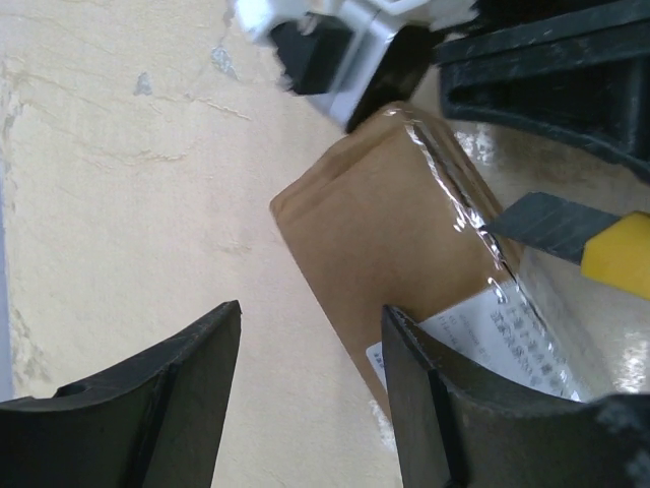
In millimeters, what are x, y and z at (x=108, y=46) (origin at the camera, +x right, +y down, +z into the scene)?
(-165, -148, 289)

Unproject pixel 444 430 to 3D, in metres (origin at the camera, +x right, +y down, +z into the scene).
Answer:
(0.020, 0.033, 0.072)

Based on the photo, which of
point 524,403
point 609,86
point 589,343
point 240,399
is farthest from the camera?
point 240,399

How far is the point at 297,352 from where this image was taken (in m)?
0.25

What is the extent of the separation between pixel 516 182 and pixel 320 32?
12.6 centimetres

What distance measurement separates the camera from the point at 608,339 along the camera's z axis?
0.610 feet

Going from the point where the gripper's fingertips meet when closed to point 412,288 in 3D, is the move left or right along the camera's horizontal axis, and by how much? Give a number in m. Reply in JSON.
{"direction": "right", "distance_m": 0.038}

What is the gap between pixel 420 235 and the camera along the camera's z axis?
5.53 inches

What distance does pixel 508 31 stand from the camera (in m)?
0.08

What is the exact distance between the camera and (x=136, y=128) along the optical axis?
0.941 ft

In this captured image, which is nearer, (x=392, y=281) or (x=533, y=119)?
(x=533, y=119)

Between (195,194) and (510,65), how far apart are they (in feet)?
0.75

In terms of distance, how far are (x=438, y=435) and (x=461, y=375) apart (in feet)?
0.04

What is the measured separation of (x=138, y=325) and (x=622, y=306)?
0.32 meters

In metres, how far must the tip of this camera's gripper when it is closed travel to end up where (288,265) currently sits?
0.10

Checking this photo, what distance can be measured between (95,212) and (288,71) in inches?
10.06

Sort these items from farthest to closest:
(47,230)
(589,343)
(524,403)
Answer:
1. (47,230)
2. (589,343)
3. (524,403)

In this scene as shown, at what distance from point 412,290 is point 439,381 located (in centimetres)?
6.6

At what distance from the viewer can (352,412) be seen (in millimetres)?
244

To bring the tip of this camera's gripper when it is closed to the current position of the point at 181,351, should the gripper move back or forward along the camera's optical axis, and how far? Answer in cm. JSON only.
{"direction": "back", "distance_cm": 5.3}

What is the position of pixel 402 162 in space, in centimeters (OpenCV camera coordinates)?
(2.5, -3.0, 14.0)

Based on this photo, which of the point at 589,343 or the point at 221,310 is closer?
the point at 221,310

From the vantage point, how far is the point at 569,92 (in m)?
0.09

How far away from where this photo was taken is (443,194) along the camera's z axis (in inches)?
5.35

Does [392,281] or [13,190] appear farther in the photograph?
[13,190]

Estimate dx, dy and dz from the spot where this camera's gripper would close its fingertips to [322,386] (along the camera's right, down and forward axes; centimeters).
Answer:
(0.2, 6.4, 10.2)

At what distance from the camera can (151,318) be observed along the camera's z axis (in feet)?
0.99
